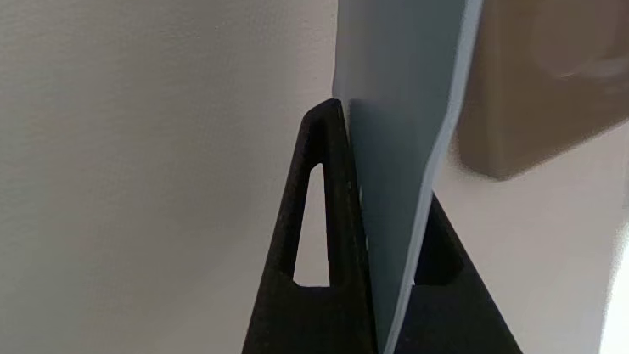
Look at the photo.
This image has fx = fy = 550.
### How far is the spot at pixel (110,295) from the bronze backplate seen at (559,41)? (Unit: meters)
~0.161 m

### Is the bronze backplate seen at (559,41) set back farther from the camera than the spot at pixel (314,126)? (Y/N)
Y

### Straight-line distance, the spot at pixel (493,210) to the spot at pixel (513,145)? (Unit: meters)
~0.046 m

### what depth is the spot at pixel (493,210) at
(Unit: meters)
~0.234 m

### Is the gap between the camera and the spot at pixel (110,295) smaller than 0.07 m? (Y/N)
N

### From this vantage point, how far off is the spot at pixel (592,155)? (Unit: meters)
~0.247 m

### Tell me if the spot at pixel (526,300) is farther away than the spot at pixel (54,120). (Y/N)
Y

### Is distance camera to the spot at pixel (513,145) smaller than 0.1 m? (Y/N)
N

